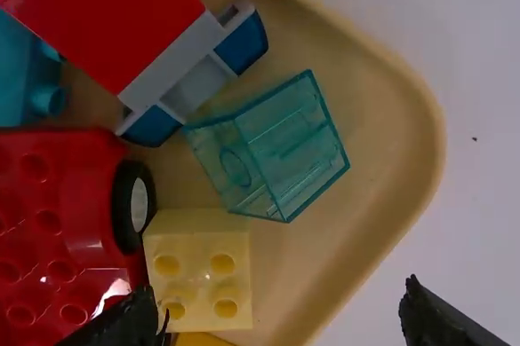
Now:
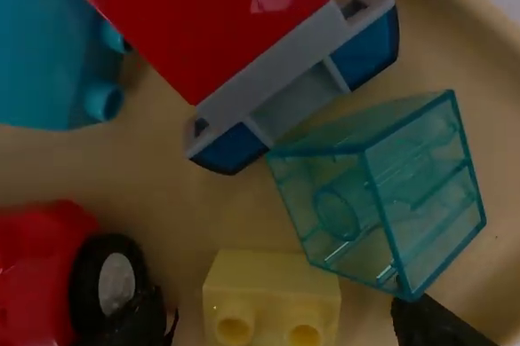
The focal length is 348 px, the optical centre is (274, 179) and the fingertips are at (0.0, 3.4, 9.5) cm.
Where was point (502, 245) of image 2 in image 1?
[375, 185]
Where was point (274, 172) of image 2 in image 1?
[190, 142]
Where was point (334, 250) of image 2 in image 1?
[245, 198]
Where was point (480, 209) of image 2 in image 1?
[343, 156]
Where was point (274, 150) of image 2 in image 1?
[186, 125]
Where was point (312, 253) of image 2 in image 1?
[228, 202]
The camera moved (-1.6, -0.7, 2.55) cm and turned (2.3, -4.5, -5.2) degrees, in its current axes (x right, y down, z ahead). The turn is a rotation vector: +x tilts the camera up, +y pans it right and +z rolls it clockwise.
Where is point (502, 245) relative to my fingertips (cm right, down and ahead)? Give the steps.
In image 1: (375, 185)
Lens distortion: small
With the camera's turn undone = (375, 185) rotated by (-2.3, 4.5, 5.2) degrees = (404, 210)
Shift in x = 404 − 502 = -98 px
Pixels from centre = 404 − 274 = 130 px
Depth = (focal length × move right − pixels from centre × move ahead) ÷ shift = (348 × (-1.6) − 130 × 2.55) ÷ (-98) = (-556.8 − 331.5) ÷ (-98) = -888.3 ÷ (-98) = 9.1 cm
Right of the camera = (x − centre x) × depth ÷ focal length = (502 − 274) × 9.1 ÷ 348 = 6.0 cm
Down from the camera = (y − centre y) × depth ÷ focal length = (245 − 179) × 9.1 ÷ 348 = 1.7 cm
Offset = (right, down, depth) − fingertips = (6.0, 1.7, 9.1) − (0.0, 3.4, 9.5) = (6.0, -1.7, -0.4) cm
Would closing now pinch that exact spot? no
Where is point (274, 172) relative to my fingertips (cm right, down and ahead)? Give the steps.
In image 1: (190, 142)
Lens distortion: small
With the camera's turn undone = (190, 142) rotated by (-2.3, 4.5, 5.2) degrees = (222, 150)
Shift in x = 222 − 274 = -52 px
Pixels from centre = 222 − 274 = -52 px
Depth = (focal length × move right − pixels from centre × move ahead) ÷ shift = (348 × (-1.6) − (-52) × 2.55) ÷ (-52) = (-556.8 − (-132.6)) ÷ (-52) = -424.2 ÷ (-52) = 8.2 cm
Right of the camera = (x − centre x) × depth ÷ focal length = (274 − 274) × 8.2 ÷ 348 = 0.0 cm
Down from the camera = (y − centre y) × depth ÷ focal length = (172 − 179) × 8.2 ÷ 348 = -0.2 cm
Offset = (right, down, depth) − fingertips = (0.0, -0.2, 8.2) − (0.0, 3.4, 9.5) = (0.0, -3.6, -1.3) cm
Would closing now pinch that exact spot? no
